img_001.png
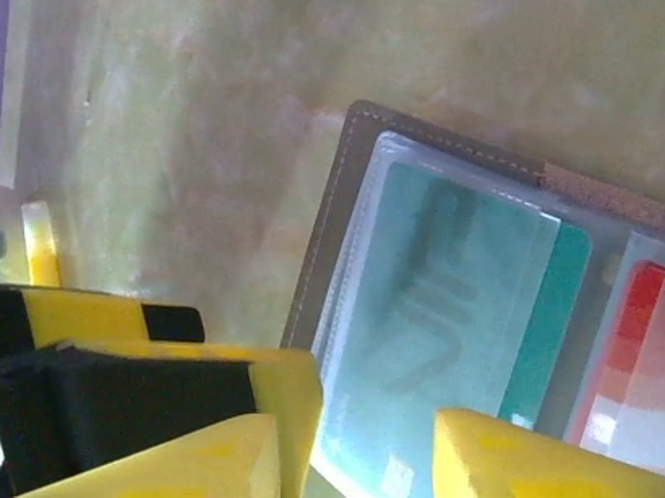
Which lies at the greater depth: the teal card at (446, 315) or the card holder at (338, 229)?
the card holder
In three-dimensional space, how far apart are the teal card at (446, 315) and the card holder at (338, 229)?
around 2.1 inches
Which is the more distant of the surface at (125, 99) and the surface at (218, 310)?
the surface at (125, 99)
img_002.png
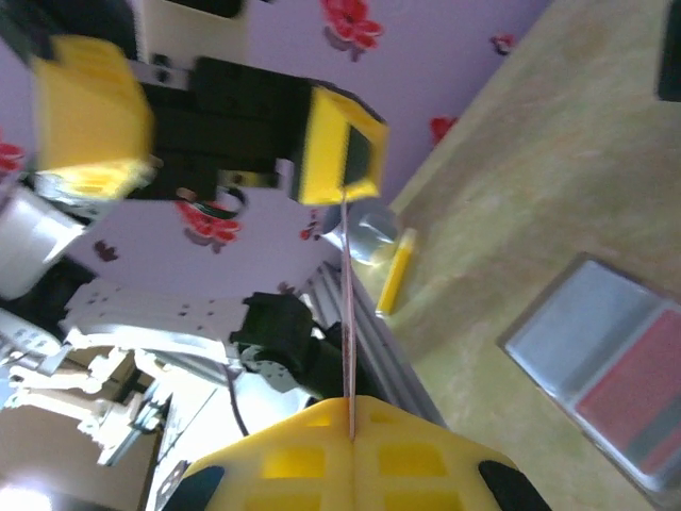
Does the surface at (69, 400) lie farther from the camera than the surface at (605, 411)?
yes
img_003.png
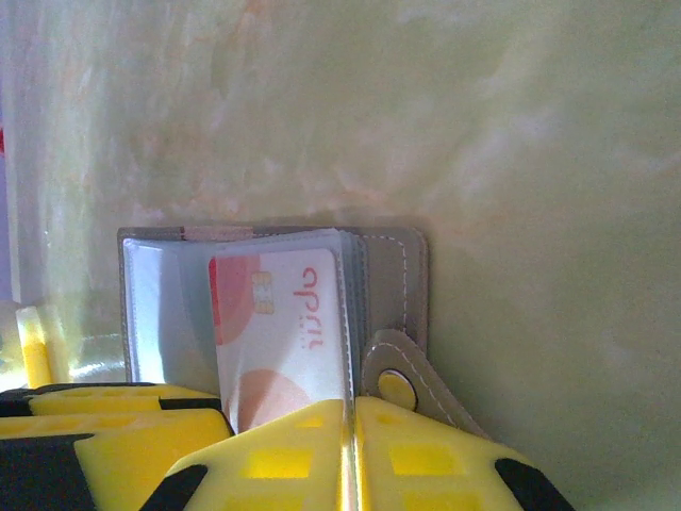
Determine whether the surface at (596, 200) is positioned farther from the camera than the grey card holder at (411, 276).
no
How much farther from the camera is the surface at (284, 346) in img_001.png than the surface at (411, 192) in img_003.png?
5.1 inches
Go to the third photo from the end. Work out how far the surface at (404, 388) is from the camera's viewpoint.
around 6.5 inches
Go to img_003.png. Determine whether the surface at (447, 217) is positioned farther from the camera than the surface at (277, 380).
no
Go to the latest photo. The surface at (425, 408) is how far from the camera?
around 3.3 inches
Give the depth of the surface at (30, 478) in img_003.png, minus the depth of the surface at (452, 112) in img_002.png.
-25.6 inches
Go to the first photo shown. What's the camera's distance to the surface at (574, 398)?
around 5.0 inches
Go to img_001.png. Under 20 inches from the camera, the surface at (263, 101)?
yes
